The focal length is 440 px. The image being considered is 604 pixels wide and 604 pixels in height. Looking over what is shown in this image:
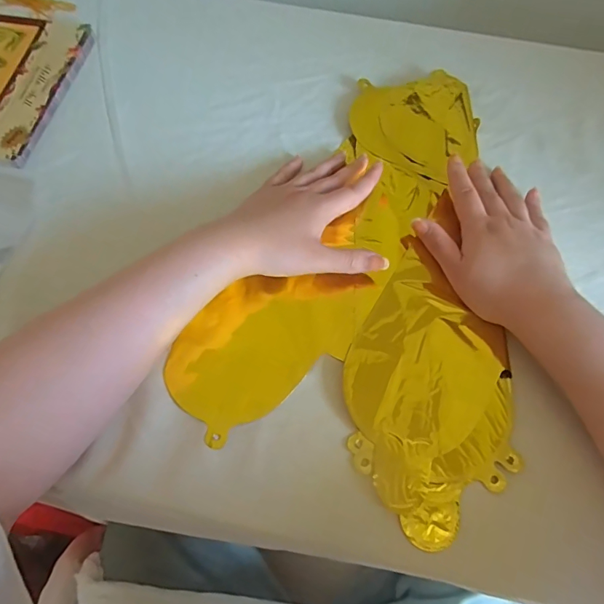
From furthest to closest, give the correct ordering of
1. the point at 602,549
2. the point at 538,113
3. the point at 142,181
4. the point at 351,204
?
the point at 538,113 → the point at 142,181 → the point at 351,204 → the point at 602,549

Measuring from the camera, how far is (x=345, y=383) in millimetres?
340

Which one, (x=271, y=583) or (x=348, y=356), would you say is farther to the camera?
(x=271, y=583)

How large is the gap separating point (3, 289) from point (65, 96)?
0.23 meters

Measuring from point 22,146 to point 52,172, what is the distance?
1.57 inches

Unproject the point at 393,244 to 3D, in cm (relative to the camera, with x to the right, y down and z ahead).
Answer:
(8.2, -5.2, 39.7)

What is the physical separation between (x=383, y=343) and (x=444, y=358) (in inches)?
1.89

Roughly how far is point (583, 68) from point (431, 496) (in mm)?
505

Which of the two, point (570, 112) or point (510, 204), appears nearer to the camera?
point (510, 204)

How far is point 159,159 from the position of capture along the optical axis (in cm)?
43.9

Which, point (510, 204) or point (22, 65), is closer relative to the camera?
point (510, 204)

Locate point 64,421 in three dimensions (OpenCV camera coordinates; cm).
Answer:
(-15.1, 7.6, 28.1)

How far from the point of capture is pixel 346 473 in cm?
31.9

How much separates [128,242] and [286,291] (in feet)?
0.50

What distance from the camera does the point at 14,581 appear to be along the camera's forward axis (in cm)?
27.1

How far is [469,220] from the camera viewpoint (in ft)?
1.25

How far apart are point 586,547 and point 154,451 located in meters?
0.30

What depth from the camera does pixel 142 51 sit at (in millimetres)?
496

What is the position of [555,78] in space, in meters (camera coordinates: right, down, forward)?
(0.285, -0.250, 0.496)

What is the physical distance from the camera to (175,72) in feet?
1.60

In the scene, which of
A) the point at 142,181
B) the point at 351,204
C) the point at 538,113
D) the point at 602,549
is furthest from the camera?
the point at 538,113

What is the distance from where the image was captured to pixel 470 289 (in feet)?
1.15

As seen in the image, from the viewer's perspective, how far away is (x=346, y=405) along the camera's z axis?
1.096 ft
